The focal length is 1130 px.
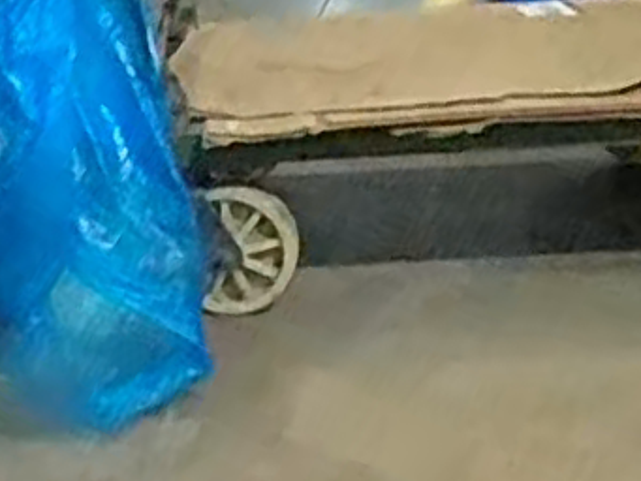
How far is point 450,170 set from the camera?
203.6 cm

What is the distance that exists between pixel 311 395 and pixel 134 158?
370 mm

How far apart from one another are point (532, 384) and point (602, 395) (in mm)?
87

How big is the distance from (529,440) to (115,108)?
63.4cm

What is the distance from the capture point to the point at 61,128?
1.267m

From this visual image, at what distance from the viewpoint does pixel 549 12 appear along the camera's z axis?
6.767 feet

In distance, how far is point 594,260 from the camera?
179.0 centimetres

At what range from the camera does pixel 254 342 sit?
5.298 ft

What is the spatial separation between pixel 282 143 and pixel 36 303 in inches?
16.14

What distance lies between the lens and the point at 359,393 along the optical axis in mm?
1431

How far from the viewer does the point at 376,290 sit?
1711 millimetres

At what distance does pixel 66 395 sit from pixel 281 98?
24.45 inches

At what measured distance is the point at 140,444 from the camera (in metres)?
1.332

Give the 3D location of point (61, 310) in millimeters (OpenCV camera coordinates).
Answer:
(-298, 81, 1292)

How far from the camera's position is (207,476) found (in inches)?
51.06

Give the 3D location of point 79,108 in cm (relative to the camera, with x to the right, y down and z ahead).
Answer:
(-27.6, -15.1, 129.9)

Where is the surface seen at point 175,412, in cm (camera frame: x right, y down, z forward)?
(-17.7, 21.1, 137.4)

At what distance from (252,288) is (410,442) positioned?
355 mm
